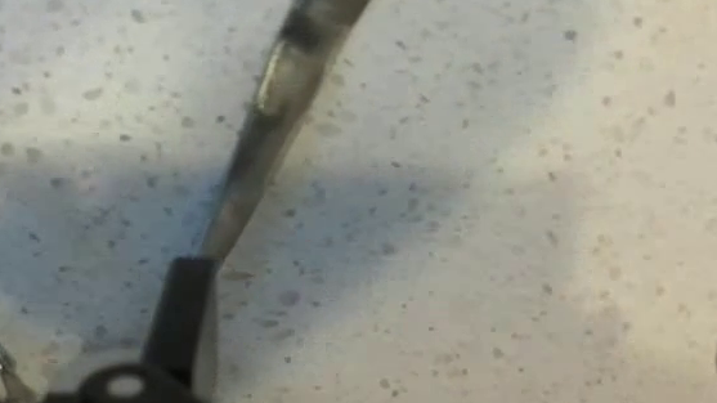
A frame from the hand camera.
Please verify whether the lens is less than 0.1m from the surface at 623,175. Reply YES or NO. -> NO
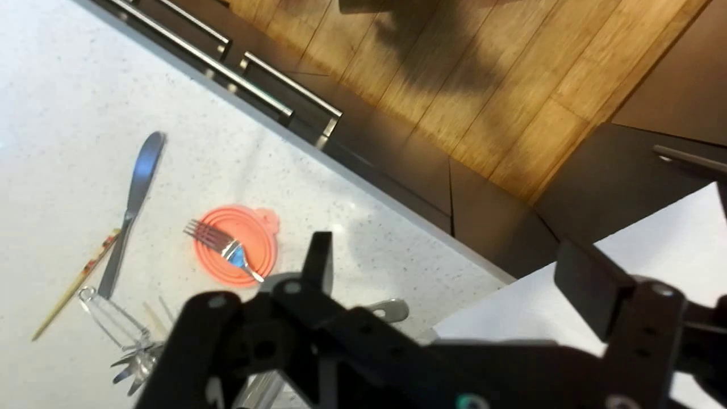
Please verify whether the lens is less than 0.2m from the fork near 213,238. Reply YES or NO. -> NO
